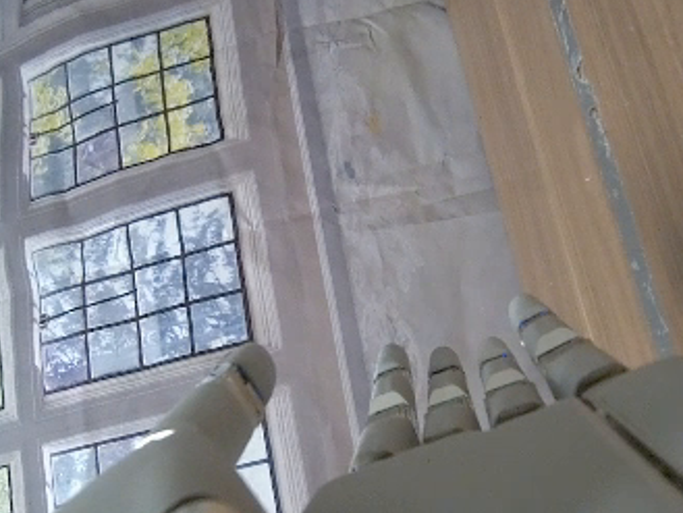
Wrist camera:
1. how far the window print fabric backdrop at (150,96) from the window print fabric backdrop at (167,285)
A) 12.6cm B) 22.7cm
B
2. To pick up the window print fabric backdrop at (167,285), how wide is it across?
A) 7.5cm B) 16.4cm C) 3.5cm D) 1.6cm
B
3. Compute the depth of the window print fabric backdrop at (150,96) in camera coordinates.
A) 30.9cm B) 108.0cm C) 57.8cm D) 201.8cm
C
